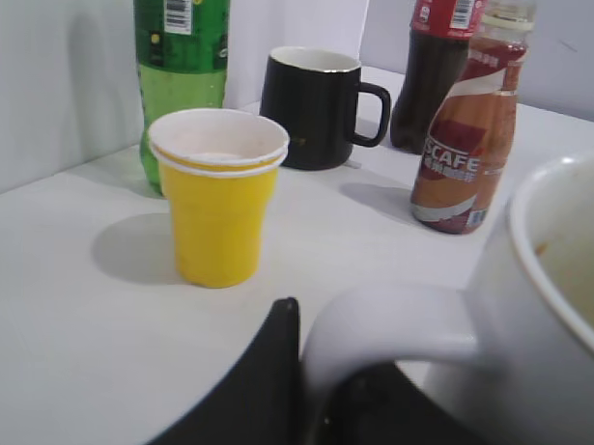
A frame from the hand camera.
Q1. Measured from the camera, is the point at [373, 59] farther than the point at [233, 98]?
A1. yes

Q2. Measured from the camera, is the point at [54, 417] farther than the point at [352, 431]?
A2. yes

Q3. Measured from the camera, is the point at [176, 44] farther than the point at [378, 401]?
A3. yes

